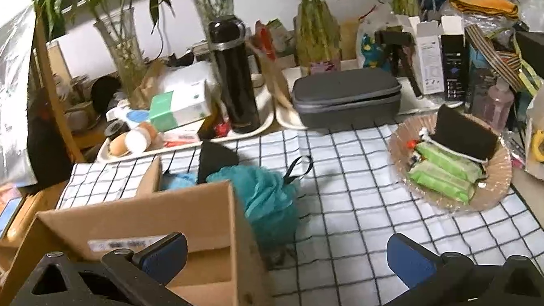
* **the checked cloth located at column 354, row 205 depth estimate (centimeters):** 44.3
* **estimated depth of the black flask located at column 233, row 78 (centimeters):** 56.0
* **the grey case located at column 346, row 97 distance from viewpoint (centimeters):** 52.9
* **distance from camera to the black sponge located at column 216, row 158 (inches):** 20.3
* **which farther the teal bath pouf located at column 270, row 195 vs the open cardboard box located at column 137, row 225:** teal bath pouf
